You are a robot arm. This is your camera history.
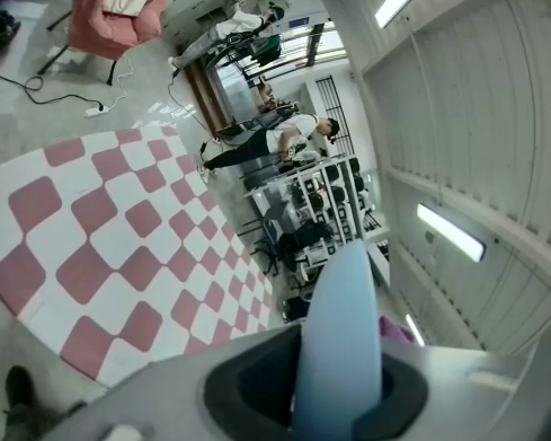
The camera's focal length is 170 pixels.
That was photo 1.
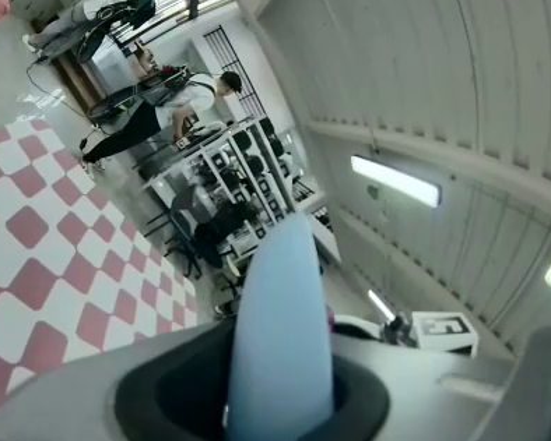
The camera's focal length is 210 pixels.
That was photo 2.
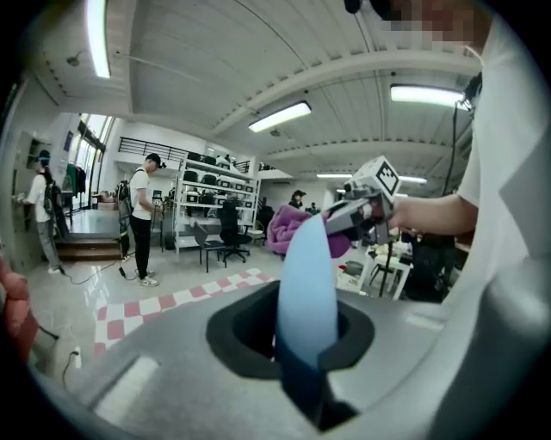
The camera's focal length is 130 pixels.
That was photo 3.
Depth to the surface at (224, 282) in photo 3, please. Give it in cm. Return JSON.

{"result_cm": 58.2}

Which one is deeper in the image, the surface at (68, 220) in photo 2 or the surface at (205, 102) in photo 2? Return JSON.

{"result": "surface at (205, 102) in photo 2"}

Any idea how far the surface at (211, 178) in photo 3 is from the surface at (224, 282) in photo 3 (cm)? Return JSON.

{"result_cm": 262.5}

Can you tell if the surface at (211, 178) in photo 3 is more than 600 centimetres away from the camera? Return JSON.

{"result": false}

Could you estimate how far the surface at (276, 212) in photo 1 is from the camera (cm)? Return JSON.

{"result_cm": 214.0}

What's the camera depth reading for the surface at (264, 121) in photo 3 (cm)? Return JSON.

{"result_cm": 181.3}

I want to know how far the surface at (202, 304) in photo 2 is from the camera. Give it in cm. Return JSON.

{"result_cm": 242.9}

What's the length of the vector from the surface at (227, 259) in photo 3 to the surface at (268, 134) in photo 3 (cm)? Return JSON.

{"result_cm": 296.0}

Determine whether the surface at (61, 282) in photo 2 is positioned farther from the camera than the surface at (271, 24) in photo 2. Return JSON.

{"result": false}

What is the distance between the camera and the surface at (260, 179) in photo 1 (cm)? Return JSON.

{"result_cm": 318.0}

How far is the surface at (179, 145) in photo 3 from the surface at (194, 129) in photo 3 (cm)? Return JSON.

{"result_cm": 450.1}

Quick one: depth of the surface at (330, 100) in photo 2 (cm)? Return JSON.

{"result_cm": 273.9}

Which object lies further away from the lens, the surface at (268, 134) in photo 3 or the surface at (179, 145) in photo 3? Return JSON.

{"result": "surface at (179, 145) in photo 3"}

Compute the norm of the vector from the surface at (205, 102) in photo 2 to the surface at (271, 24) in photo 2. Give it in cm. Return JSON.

{"result_cm": 228.5}

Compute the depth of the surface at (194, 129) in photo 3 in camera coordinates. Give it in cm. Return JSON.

{"result_cm": 235.2}

